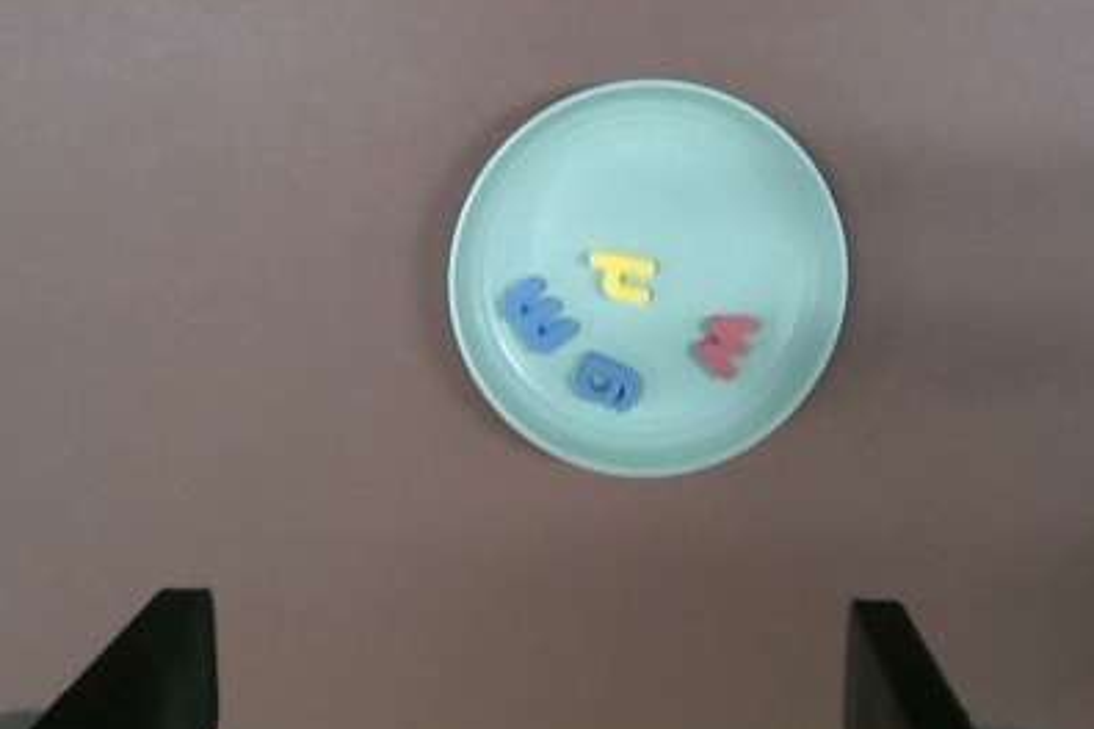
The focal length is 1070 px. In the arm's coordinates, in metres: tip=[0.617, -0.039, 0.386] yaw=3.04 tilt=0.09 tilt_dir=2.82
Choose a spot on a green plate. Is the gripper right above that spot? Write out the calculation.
Green plate: pixel (678, 178)
Where the gripper would land: (517, 289)
Error right in the picture ≈ 0.083 m
Error up in the picture ≈ 0.055 m
Picture right, in the arm's axes = (cos(yaw), sin(yaw)) = (cos(3.04), sin(3.04)) = (-0.995, 0.101)
Picture up, in the arm's axes = (-sin(yaw), cos(yaw)) = (-0.101, -0.995)
Move = error right × picture right + error up × picture up = 0.083 × (-0.995, 0.101) + 0.055 × (-0.101, -0.995) = (-0.088, -0.046) m
Target = tip + move = (0.617, -0.039) + (-0.088, -0.046) = (0.529, -0.085) m
Length of the move = √((-0.088)² + (-0.046)²) = 0.099 m
Lined up (within 0.02 m)? 0.099 ≥ 0.02, so no
